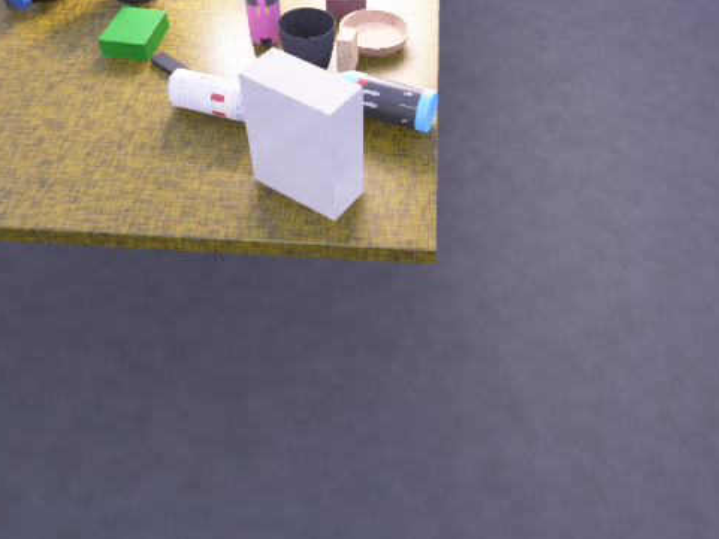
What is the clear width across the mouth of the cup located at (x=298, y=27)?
~8 centimeters
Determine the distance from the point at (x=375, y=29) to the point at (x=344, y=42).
~13 centimeters
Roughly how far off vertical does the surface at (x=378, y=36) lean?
~90 degrees
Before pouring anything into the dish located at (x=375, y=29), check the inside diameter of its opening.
~11 centimeters
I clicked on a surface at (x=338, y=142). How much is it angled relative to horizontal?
~90 degrees
